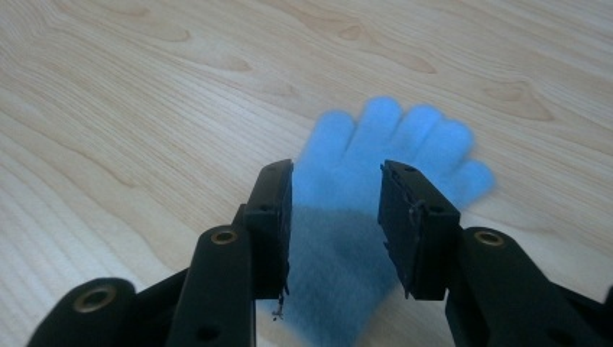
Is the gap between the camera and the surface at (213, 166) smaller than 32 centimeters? yes
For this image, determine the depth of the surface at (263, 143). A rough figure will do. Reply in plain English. The camera is 17 centimeters from the surface at (263, 143).
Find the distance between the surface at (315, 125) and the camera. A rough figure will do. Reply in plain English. Close to 17 centimeters.
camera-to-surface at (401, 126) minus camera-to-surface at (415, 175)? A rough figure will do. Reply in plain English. Around 7 centimeters deeper.
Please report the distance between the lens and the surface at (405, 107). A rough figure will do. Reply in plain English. Roughly 17 centimeters.
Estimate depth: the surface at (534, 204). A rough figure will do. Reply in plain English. Looks like 15 centimeters.
